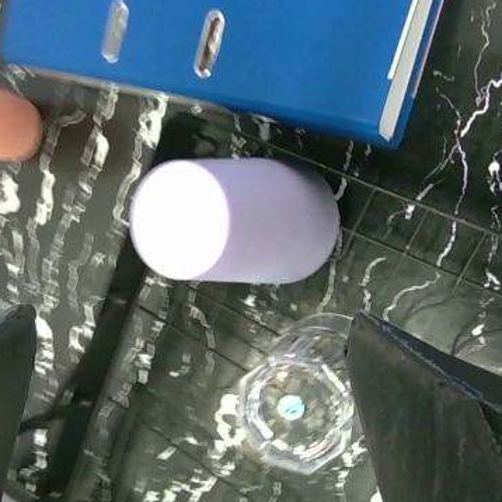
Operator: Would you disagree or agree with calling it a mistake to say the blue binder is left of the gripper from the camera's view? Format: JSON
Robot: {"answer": "agree"}
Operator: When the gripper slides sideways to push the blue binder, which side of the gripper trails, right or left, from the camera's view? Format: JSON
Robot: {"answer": "left"}
